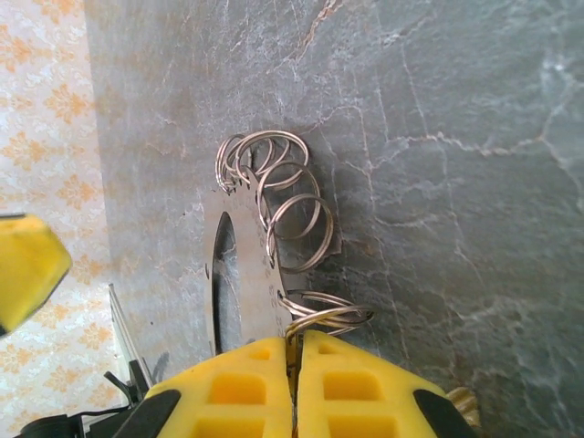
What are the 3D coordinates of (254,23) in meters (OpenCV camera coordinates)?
(-0.015, -0.071, 0.131)

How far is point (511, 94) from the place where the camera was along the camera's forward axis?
0.207 ft

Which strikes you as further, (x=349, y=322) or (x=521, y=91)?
(x=349, y=322)

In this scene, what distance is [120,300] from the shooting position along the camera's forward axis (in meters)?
0.55

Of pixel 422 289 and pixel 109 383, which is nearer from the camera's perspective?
pixel 422 289

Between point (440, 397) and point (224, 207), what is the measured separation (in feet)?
0.42

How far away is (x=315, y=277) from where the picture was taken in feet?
0.39

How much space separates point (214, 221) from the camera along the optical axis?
0.18 m

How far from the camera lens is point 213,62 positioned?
164 millimetres

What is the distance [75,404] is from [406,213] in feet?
2.74

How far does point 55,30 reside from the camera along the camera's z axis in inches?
20.52

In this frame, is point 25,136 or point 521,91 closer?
point 521,91

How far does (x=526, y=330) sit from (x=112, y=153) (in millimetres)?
464

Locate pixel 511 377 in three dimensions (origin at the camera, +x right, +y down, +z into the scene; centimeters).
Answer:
(4.2, 3.2, 7.0)

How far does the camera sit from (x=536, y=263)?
0.06 meters

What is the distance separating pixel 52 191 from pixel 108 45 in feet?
1.04

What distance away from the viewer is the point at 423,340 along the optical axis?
8.6 cm
